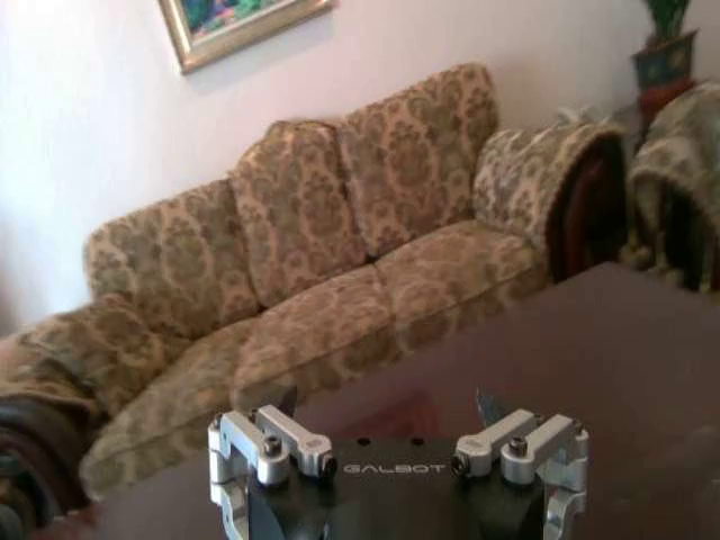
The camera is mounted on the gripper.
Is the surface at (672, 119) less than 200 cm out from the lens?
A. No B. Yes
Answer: B.
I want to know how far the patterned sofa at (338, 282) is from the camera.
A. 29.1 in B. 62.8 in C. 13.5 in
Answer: B.
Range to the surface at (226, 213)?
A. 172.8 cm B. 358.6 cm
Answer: A.
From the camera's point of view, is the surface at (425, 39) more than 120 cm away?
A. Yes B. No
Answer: A.
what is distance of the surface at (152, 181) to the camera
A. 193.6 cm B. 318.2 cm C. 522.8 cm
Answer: A.
